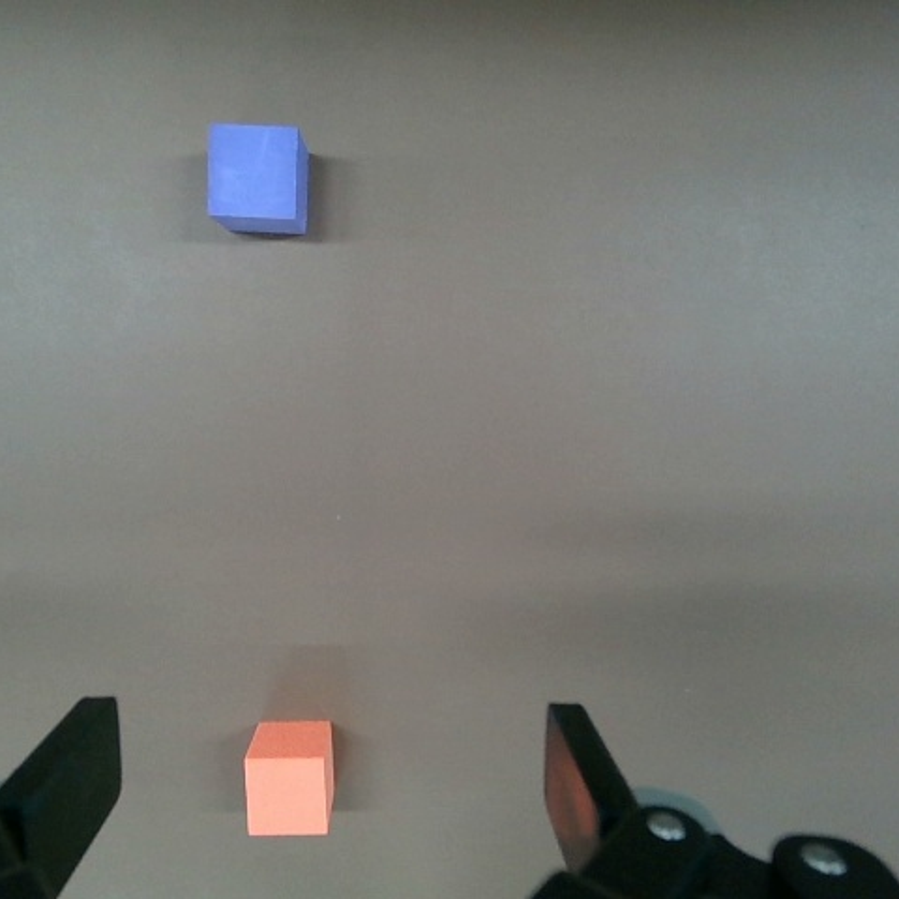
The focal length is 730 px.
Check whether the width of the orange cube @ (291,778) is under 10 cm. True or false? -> True.
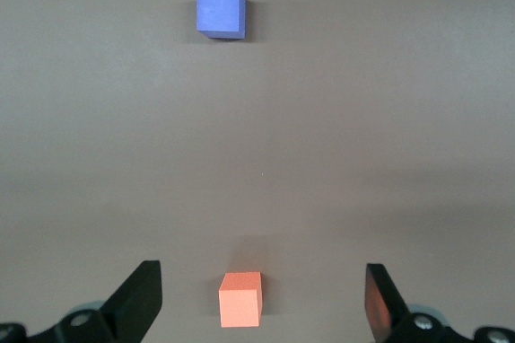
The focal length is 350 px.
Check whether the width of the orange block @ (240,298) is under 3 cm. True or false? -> False.
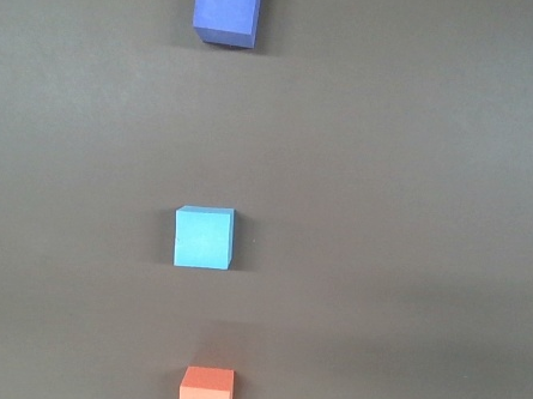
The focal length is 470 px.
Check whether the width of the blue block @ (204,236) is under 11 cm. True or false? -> True.
